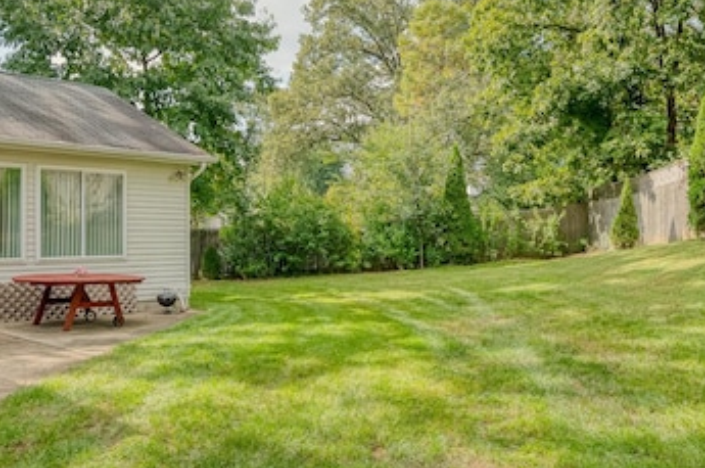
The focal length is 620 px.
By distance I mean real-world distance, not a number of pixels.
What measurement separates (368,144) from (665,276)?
11775mm

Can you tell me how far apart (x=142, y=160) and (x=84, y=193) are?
39.4 inches

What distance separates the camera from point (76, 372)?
492cm

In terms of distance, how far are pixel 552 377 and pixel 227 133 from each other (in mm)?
12800

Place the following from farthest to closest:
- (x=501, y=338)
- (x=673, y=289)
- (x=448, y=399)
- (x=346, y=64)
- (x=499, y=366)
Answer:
(x=346, y=64) → (x=673, y=289) → (x=501, y=338) → (x=499, y=366) → (x=448, y=399)

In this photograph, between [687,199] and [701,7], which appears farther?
[701,7]

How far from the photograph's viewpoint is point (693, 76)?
595 inches

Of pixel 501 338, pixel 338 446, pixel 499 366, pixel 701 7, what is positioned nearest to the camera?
pixel 338 446

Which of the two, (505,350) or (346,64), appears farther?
(346,64)

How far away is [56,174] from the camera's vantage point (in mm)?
8924

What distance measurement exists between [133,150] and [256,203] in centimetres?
749

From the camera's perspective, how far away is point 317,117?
28.3 meters

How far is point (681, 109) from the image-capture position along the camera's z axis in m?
16.1

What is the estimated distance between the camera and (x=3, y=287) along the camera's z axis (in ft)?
27.1

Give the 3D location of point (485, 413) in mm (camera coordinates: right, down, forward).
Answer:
(772, 1043, 3603)

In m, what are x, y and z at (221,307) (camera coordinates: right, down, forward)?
(-1.97, 1.10, 9.32)

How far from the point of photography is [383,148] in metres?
18.2

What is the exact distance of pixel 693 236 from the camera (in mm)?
12383

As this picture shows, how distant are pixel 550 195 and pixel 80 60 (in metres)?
13.1

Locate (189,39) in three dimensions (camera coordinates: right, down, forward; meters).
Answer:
(-4.02, -4.78, 15.15)

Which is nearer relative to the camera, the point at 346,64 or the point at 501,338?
the point at 501,338

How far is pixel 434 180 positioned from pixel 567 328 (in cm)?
1197

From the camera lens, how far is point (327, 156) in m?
25.0
